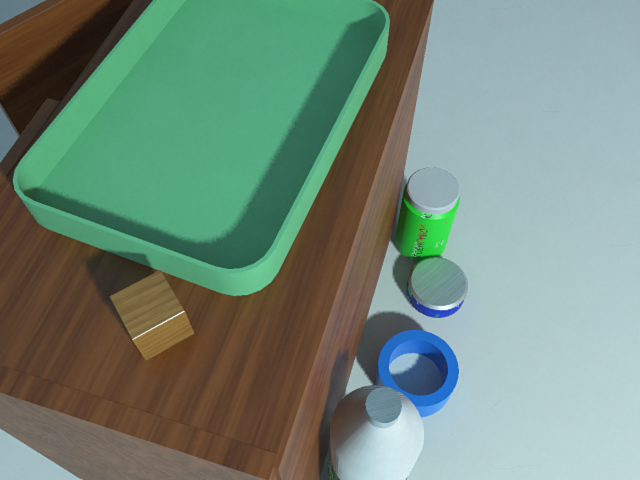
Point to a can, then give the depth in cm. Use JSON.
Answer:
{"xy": [436, 287], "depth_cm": 89.4}

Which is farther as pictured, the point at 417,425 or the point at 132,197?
the point at 417,425

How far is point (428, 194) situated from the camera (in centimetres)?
84.7

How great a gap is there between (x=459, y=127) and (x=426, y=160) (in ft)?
0.316

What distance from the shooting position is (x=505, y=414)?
0.834m

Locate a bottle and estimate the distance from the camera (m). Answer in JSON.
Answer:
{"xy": [374, 435], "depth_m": 0.543}

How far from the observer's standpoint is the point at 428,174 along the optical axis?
865mm

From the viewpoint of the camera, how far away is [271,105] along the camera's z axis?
1.822 feet

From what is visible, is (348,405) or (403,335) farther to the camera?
(403,335)

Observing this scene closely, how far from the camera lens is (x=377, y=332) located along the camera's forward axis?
0.896m

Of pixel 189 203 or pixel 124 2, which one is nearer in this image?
pixel 189 203

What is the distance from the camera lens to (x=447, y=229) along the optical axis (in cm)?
88.9

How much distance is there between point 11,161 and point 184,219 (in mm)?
163

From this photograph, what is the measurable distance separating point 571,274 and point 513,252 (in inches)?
3.49

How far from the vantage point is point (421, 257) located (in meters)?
0.936

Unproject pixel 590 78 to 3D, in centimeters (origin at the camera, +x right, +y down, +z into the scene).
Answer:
(49.4, -29.5, 115.7)

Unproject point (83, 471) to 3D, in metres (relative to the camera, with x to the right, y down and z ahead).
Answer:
(-0.262, 0.257, 0.703)

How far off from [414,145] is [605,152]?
32.0 cm

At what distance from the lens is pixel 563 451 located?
2.652 ft
